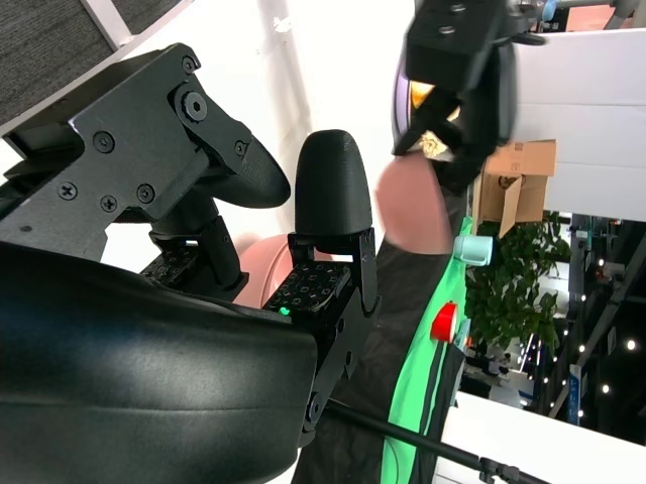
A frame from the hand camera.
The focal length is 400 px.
Input: From the camera's point of view, which is nearer: the spot at (515, 438) or the spot at (461, 159)?
Output: The spot at (461, 159).
Input: How far from the camera would you say the spot at (267, 273) is?
Output: 329 mm.
Input: Does the spot at (527, 297) lie farther from the camera than the spot at (300, 19)?
Output: Yes.
